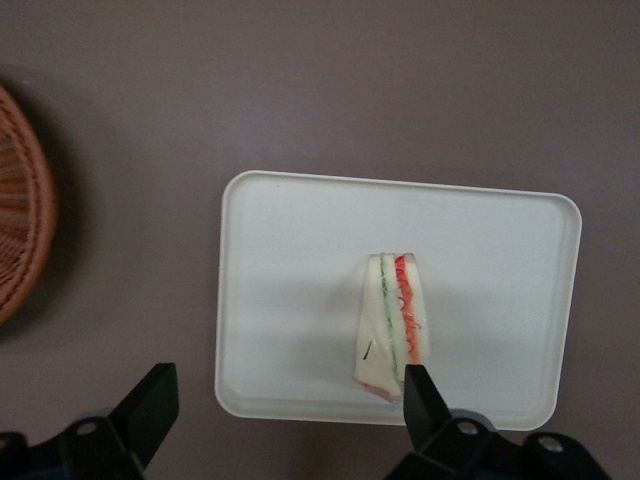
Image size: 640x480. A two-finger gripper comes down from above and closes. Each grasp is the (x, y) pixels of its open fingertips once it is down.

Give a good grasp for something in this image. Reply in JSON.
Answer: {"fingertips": [[355, 322], [431, 331]]}

